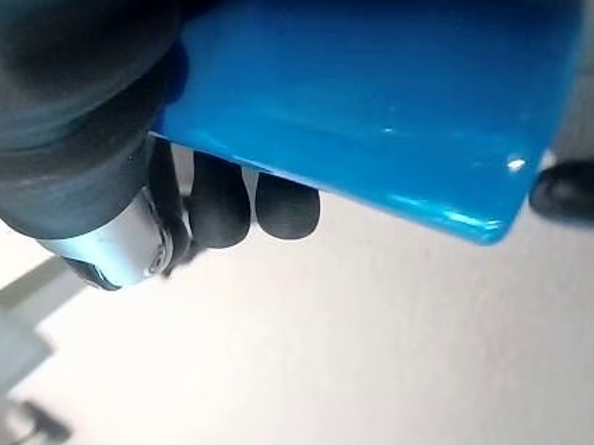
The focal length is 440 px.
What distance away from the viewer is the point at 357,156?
2.71 inches

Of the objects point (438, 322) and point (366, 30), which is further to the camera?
point (438, 322)

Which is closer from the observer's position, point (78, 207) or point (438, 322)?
point (78, 207)

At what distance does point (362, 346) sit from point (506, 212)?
63.2 centimetres

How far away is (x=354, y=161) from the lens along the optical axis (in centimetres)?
6.9

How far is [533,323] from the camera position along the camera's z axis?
0.590 meters

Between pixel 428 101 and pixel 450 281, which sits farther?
pixel 450 281

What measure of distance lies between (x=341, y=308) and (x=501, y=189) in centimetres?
59.7

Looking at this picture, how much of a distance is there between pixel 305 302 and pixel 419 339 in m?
0.160

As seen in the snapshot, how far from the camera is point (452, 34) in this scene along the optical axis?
0.064 metres

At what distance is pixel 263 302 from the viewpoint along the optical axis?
26.92 inches

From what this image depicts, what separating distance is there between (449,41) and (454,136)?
0.013 m

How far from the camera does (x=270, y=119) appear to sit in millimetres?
71

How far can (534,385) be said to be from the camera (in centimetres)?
62.7

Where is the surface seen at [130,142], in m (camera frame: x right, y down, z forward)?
(-0.025, -0.012, 0.063)

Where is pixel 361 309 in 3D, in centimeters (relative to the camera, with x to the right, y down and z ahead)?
(8.7, 12.2, 64.3)

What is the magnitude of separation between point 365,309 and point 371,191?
0.589m

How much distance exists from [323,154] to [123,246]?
0.148 feet

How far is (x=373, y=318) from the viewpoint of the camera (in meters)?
0.643

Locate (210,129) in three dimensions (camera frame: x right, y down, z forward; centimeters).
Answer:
(-1.6, -1.7, 7.7)

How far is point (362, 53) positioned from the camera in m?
0.067
